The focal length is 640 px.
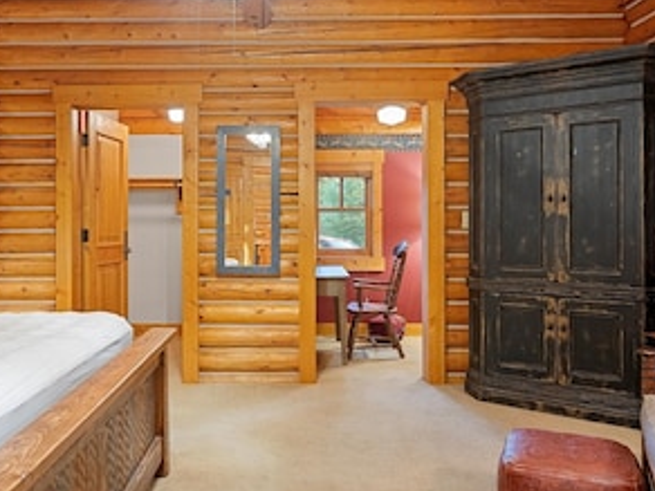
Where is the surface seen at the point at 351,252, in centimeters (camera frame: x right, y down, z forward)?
(23, 7, 739)

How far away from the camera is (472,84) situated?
186 inches

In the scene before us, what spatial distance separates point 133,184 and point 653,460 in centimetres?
610

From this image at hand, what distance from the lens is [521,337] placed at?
457cm

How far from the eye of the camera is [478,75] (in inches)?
182

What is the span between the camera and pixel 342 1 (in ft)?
16.6

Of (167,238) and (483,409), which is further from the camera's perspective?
(167,238)

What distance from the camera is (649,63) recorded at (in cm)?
408

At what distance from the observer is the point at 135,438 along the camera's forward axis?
2.67m

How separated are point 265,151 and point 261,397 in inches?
75.8

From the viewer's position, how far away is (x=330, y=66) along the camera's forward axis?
5.09 m

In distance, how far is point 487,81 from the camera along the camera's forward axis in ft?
15.2

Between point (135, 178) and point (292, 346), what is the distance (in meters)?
3.30

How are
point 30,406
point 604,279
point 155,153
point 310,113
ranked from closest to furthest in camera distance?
point 30,406 → point 604,279 → point 310,113 → point 155,153

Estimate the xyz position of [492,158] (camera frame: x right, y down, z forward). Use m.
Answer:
(1.15, -0.63, 4.65)

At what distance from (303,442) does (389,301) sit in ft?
8.10

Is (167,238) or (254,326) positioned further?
(167,238)

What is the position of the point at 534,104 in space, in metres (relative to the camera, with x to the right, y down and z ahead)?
(1.38, -0.96, 4.45)

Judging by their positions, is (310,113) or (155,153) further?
(155,153)

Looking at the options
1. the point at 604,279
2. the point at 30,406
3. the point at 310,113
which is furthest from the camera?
the point at 310,113

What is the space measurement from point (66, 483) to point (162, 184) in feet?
19.2

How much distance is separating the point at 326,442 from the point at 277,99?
2.72 metres

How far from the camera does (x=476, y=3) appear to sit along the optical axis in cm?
514
